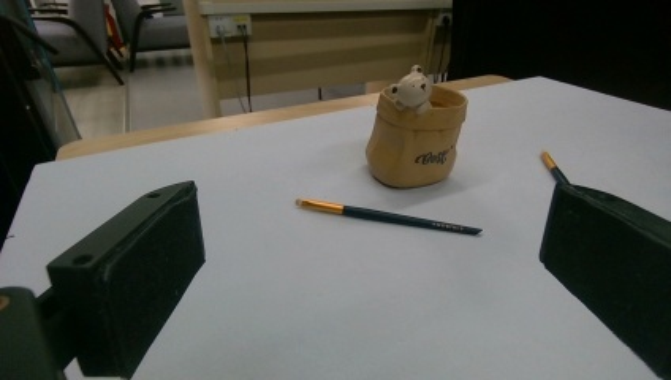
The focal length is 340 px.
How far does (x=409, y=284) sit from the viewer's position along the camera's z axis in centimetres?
22.4

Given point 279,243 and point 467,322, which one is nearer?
point 467,322

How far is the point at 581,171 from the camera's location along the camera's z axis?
35.8 centimetres

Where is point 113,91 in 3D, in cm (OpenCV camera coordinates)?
(-179.2, -79.8, 274.7)

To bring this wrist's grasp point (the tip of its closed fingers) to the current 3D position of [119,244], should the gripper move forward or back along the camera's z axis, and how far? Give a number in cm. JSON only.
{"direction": "back", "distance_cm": 4.9}

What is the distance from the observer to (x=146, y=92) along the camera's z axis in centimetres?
272.5

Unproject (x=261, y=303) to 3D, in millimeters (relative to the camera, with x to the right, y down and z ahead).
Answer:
(-45, 69, 209)

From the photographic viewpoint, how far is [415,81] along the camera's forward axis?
264mm

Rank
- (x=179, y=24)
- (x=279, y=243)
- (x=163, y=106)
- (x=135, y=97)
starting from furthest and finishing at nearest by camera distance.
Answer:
(x=179, y=24), (x=135, y=97), (x=163, y=106), (x=279, y=243)

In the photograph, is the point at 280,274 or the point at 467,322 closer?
the point at 467,322

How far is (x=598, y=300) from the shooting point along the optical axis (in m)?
0.081

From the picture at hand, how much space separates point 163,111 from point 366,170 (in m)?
2.438

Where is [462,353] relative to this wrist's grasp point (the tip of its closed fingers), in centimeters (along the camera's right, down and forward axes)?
(5.9, 8.7, 7.3)

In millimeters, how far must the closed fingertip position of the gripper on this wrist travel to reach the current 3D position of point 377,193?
202

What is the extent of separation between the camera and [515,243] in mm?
261

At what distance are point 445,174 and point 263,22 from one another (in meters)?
1.425

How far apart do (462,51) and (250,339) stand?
1.601m

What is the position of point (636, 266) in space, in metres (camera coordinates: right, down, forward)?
(0.063, 0.016, 0.071)

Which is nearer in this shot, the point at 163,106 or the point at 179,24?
the point at 163,106

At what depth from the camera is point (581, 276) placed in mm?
85

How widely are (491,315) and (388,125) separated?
16.8 centimetres

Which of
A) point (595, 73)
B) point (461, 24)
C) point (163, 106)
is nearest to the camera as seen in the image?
point (595, 73)

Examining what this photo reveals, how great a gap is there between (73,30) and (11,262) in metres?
3.224

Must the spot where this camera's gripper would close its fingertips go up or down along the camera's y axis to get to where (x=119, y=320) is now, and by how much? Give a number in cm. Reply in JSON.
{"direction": "down", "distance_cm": 2.1}

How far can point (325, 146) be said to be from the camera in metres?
0.391

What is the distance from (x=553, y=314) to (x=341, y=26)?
1.671 meters

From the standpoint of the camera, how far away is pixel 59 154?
15.95 inches
